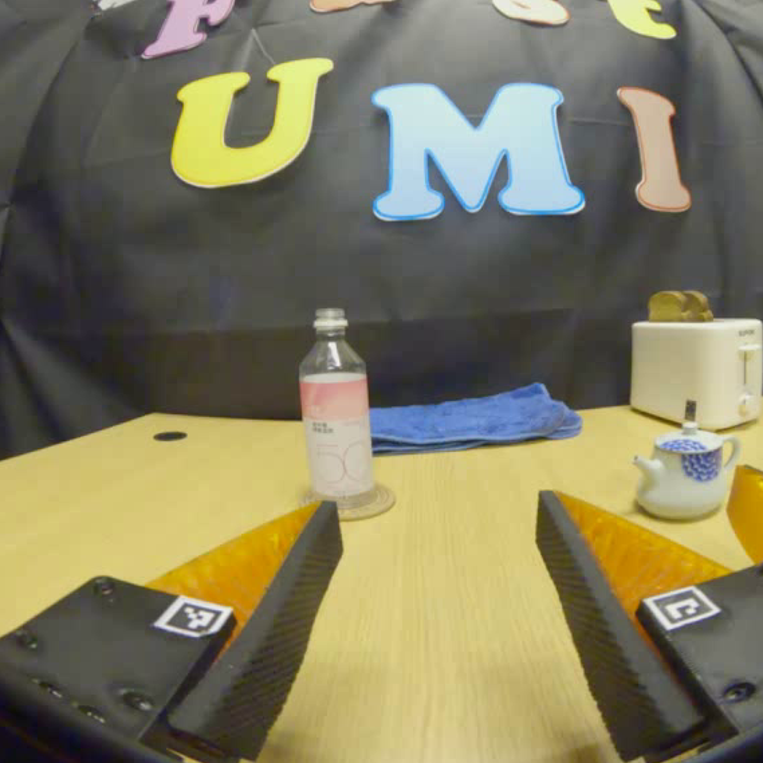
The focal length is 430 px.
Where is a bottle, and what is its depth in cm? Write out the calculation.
Location: (331, 370)
Edges: (301, 411), (368, 406)
Span in the image = √((368 − 301)² + (411 − 406)²) = 67 px
Real span ≈ 6.2 cm
Depth = focal length × real span ÷ span in the image = 430 × 6.2 ÷ 67 = 39.8 cm
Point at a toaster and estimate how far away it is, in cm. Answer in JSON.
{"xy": [695, 357], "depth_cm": 52.2}
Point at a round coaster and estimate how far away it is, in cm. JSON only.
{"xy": [366, 504], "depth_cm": 37.5}
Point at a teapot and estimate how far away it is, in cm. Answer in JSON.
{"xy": [688, 474], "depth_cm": 28.3}
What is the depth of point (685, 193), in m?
0.734
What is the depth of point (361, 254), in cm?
71.3
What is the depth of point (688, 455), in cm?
28.5
